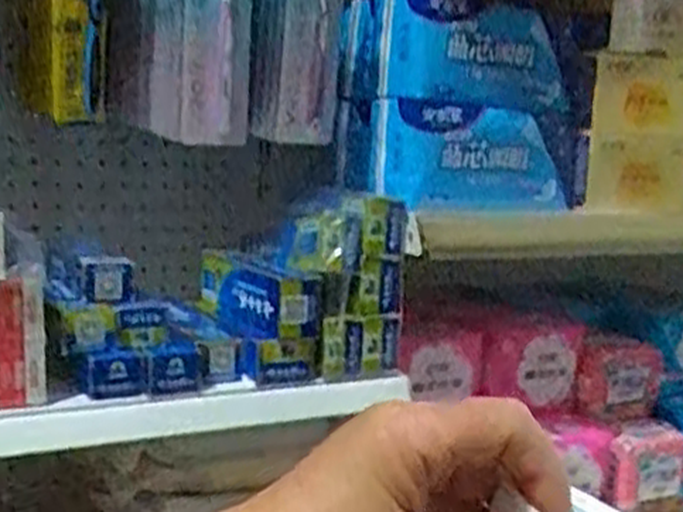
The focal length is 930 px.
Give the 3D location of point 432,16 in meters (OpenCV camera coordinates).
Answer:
(0.087, -0.231, 0.897)

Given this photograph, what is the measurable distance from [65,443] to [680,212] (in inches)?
26.97

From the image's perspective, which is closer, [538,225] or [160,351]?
[160,351]

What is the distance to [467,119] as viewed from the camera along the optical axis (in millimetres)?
889

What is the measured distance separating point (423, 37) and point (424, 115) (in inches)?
2.95

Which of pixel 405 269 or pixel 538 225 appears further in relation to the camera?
pixel 538 225

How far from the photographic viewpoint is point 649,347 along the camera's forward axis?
3.704 feet

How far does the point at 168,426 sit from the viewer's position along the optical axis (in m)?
0.758

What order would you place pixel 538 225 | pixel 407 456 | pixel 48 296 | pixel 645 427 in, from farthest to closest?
pixel 645 427
pixel 538 225
pixel 48 296
pixel 407 456

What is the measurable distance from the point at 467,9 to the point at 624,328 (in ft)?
1.479

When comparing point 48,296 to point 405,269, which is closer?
point 48,296

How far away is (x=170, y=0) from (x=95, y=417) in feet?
1.180

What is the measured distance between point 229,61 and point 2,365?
0.310 m

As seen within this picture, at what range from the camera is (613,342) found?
1.097 meters

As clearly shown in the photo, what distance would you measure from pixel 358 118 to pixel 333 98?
0.055 metres

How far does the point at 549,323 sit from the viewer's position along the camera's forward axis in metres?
1.033

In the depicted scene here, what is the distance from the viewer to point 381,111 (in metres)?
0.890

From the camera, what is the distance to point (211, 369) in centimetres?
78.0

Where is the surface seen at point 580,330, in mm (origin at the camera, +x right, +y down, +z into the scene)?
(273, 85, 1062)

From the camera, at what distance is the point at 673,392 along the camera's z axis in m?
1.149

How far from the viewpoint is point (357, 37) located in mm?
921

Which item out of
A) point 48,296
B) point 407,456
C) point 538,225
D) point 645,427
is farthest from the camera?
point 645,427

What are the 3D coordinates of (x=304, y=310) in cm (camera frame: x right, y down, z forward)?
(-3.2, 4.7, 80.4)
